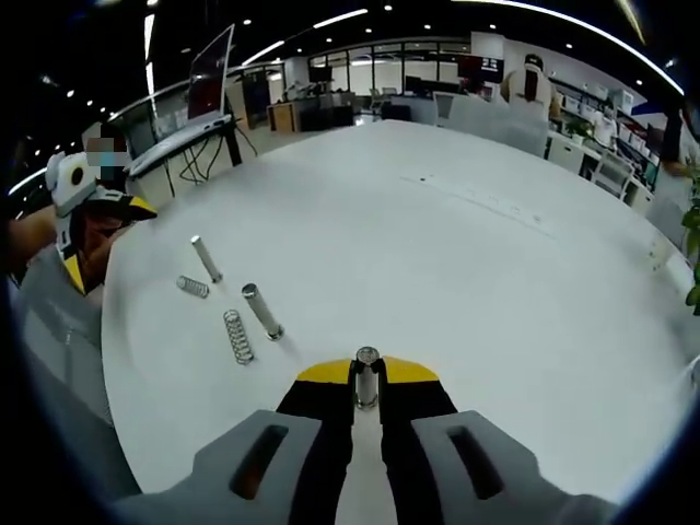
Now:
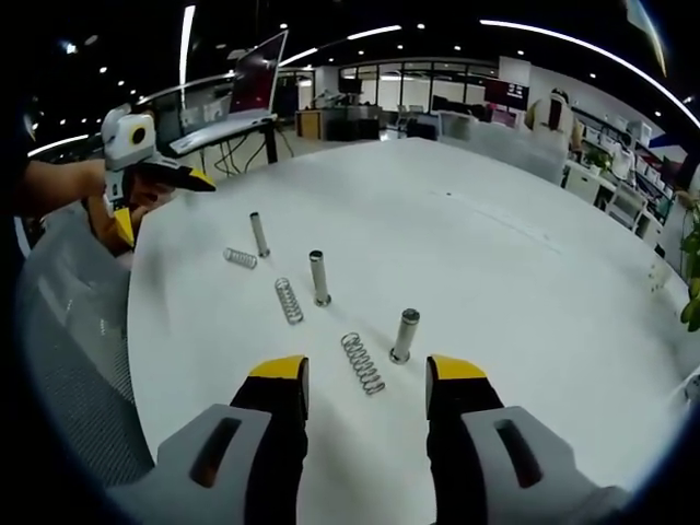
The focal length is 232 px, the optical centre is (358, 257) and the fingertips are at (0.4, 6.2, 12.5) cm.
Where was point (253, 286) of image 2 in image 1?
[206, 317]
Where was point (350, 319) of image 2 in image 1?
[305, 353]
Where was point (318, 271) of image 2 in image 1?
[259, 307]
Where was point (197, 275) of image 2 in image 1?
[155, 307]
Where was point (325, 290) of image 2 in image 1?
[274, 323]
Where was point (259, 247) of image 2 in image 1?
[210, 273]
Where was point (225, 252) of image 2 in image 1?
[179, 280]
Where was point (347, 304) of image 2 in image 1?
[302, 334]
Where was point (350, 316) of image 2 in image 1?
[305, 349]
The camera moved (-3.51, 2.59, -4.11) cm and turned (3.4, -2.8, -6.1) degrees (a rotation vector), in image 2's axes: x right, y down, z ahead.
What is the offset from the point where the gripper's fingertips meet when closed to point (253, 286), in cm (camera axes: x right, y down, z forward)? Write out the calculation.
Same point in image 1: (206, 317)
Lens distortion: too large to triangulate
Estimated depth ≈ 24.0 cm
Right of the camera ≈ -11.9 cm
Down from the camera ≈ 3.2 cm
From the fingertips = (right, down, depth) - fingertips = (-11.9, 3.2, 24.0) - (0.4, 6.2, 12.5) = (-12.3, -3.0, 11.5) cm
Between the fingers? no
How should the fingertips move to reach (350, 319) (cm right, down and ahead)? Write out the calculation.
Same point in image 1: (305, 353)
Lens distortion: too large to triangulate
Estimated depth ≈ 20.9 cm
Right of the camera ≈ -0.8 cm
Down from the camera ≈ 5.8 cm
From the fingertips = (right, down, depth) - fingertips = (-0.8, 5.8, 20.9) - (0.4, 6.2, 12.5) = (-1.2, -0.4, 8.4) cm
Between the fingers? no
